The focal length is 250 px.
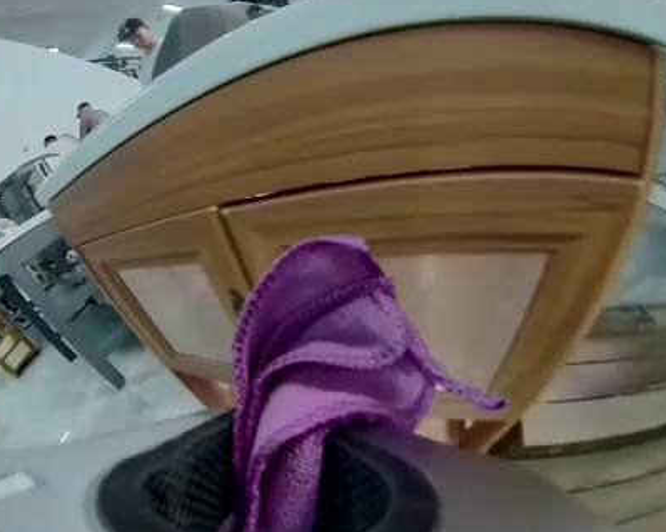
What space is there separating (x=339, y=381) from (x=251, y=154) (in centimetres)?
15.0

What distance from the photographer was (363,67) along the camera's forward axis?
0.399 ft

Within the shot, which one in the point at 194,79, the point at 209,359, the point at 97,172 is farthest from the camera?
the point at 209,359

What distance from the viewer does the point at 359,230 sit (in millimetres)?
185

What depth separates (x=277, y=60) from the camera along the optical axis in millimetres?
119

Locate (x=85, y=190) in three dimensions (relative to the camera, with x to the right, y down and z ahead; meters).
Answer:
(-0.259, -0.088, 0.185)

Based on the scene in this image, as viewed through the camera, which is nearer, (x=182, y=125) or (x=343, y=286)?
(x=343, y=286)

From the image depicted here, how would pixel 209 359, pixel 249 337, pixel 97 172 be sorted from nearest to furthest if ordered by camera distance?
pixel 249 337 < pixel 97 172 < pixel 209 359

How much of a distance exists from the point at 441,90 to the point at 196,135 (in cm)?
15.7

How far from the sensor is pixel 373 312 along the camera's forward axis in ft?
0.341

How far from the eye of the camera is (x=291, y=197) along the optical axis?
0.172 meters

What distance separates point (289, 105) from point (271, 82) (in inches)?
0.69

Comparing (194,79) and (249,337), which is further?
(194,79)

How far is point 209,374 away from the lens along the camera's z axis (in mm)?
358

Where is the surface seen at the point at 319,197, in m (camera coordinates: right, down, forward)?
(-0.008, -0.047, 0.170)

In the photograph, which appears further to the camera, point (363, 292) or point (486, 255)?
point (486, 255)

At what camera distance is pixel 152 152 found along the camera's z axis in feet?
0.518

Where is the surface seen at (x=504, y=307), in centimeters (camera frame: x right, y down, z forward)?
(14.9, 3.3, 20.4)

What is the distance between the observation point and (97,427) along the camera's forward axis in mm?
629

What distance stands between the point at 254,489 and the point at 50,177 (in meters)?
0.378

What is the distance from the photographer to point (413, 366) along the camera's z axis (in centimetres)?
10.3

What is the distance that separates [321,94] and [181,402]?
1.006 metres

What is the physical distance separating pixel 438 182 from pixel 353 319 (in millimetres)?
107
